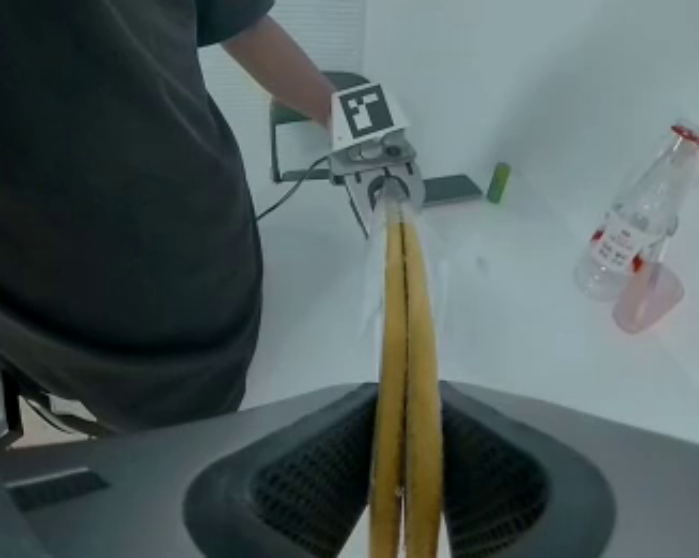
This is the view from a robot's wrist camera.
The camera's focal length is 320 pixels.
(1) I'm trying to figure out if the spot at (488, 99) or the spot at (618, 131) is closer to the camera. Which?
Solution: The spot at (618, 131)
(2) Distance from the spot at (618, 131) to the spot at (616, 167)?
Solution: Around 6.0 cm
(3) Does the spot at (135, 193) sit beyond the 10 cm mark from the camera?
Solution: Yep
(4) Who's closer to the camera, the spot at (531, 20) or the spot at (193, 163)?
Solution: The spot at (193, 163)
